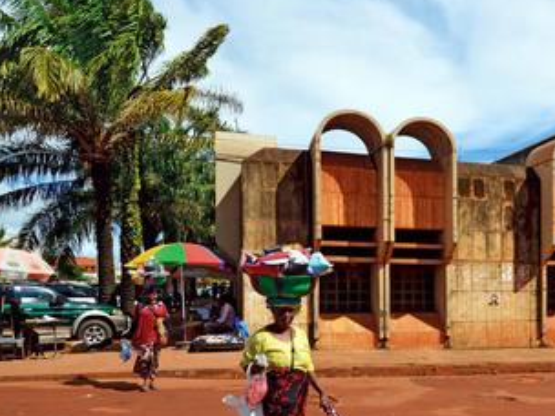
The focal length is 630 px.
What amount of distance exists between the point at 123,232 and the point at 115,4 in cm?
588

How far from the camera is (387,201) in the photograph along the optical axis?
14.9 metres

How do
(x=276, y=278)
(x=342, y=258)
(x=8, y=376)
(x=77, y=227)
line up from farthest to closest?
(x=77, y=227) → (x=342, y=258) → (x=8, y=376) → (x=276, y=278)

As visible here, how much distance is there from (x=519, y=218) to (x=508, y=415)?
29.0ft

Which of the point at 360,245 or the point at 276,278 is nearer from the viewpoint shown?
the point at 276,278

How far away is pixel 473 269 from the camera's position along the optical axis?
15687 mm

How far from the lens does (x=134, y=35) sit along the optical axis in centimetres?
1698

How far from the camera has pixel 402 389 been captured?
10.5m

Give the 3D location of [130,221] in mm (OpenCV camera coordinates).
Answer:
(-3776, 389, 18196)

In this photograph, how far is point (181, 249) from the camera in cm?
1604

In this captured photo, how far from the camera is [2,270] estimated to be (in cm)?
1527

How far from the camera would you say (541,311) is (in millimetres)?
15782

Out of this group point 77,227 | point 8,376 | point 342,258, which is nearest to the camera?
point 8,376

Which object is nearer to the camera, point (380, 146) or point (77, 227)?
point (380, 146)

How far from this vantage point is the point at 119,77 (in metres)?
16.8

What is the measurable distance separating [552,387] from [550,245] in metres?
5.99

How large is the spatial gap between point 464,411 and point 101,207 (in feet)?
38.5

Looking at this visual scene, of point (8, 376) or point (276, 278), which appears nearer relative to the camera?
point (276, 278)

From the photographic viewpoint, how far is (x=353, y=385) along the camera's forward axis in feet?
36.0

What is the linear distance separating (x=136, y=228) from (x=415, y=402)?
10818 mm

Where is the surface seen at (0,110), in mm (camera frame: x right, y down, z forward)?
(-6128, -2204, 16370)

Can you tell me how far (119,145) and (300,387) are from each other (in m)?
13.9

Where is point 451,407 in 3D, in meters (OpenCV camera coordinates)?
(2.49, 2.91, 8.81)
